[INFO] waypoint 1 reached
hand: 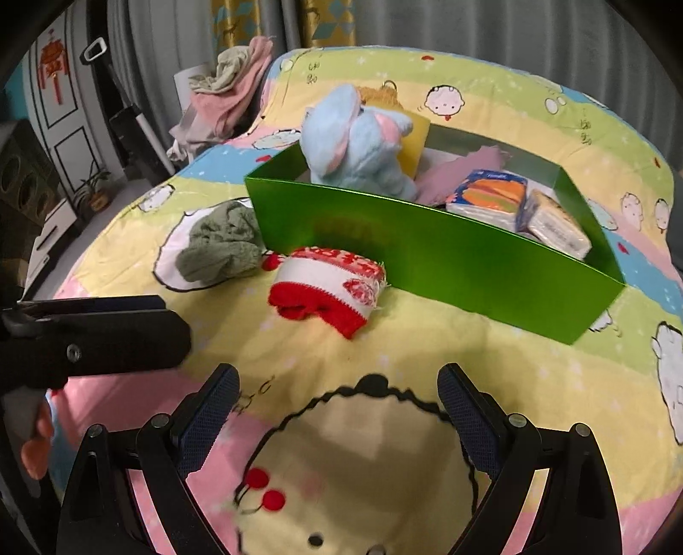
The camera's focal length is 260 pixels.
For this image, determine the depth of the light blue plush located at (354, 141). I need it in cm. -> 13.1
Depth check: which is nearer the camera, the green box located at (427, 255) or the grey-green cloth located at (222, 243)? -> green box
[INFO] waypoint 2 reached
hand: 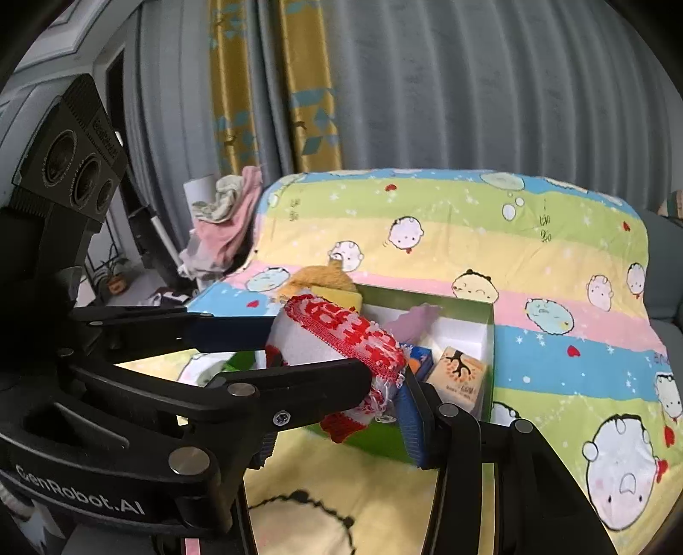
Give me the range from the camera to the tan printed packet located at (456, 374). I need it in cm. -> 22.4
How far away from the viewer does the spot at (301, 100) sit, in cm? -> 82.3
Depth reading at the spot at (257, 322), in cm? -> 13.3
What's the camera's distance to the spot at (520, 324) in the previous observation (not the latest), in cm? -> 15.4
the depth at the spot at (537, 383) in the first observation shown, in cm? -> 12.9
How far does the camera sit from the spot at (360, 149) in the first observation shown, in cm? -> 13.2
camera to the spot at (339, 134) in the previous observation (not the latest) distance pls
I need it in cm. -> 13.1
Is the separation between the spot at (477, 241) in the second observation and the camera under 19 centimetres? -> no
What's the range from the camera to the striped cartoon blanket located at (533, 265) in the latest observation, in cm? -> 41.4
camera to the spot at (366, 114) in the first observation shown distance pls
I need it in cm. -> 13.0
